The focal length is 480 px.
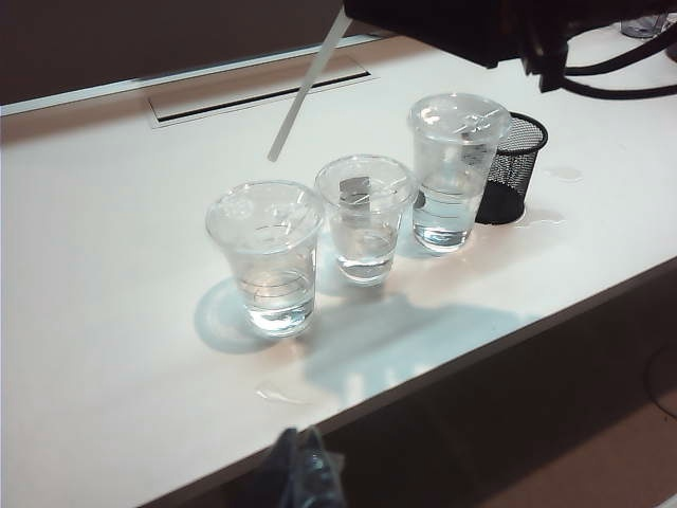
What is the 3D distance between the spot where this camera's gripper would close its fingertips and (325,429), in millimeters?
318

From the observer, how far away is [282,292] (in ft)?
1.316

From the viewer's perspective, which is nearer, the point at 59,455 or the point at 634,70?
the point at 59,455

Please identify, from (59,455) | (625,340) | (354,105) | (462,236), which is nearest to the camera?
(59,455)

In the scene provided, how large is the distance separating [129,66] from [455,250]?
62.5 cm

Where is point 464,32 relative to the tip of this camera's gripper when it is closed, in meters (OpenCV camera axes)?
(0.070, -0.154, 0.156)

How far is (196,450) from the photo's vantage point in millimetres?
374

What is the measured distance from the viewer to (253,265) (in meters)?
0.373

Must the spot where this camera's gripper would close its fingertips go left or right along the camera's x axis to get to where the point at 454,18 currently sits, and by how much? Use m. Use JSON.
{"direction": "right", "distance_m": 0.064}

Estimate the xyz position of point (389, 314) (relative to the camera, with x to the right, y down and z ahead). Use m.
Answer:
(0.041, 0.058, 0.468)

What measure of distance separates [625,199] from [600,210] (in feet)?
0.141

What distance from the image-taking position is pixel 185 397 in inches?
16.00

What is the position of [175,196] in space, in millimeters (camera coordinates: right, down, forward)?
(-218, -74, 609)

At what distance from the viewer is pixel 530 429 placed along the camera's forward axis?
118.0cm

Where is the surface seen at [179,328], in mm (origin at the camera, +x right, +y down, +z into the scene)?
(-160, 70, 458)

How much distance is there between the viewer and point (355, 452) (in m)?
1.144

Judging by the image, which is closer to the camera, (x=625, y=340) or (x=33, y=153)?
(x=33, y=153)

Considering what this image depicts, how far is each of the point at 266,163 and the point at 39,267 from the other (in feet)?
0.970

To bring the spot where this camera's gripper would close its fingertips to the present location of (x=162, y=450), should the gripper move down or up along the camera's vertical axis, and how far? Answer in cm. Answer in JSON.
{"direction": "down", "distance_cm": 11.3}

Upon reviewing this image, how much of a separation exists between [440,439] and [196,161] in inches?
34.53

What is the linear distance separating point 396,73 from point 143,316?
62.3 cm

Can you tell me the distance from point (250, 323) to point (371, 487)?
788 mm

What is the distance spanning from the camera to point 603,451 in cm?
113.7

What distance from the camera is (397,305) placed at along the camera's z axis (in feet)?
1.563

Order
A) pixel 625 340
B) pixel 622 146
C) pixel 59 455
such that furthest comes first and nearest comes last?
1. pixel 625 340
2. pixel 622 146
3. pixel 59 455

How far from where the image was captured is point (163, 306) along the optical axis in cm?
47.8

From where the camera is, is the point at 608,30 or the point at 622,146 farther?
the point at 608,30
